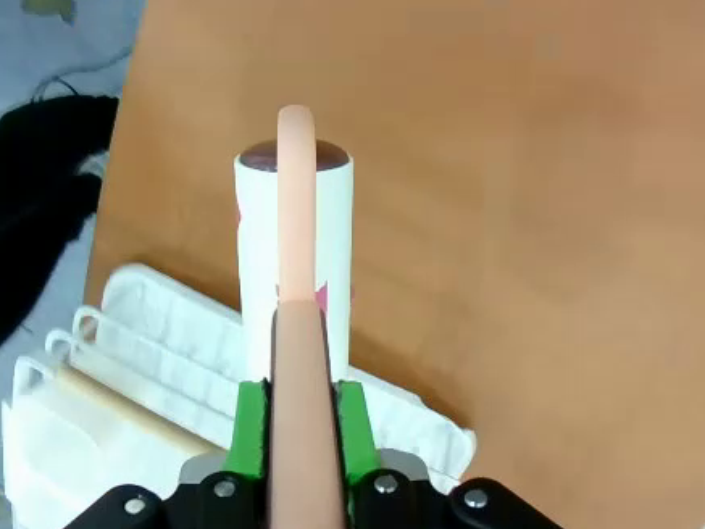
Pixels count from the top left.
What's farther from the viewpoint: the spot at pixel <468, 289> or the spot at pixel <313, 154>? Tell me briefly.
I'd go with the spot at pixel <468, 289>.

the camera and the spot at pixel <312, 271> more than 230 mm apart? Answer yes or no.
no

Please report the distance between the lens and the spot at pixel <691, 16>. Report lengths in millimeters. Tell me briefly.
I'd estimate 292 mm.

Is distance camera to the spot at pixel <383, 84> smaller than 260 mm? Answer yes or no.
no

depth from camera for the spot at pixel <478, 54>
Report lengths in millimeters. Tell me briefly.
Its depth is about 334 mm.

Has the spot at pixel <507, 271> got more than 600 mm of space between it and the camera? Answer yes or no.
no

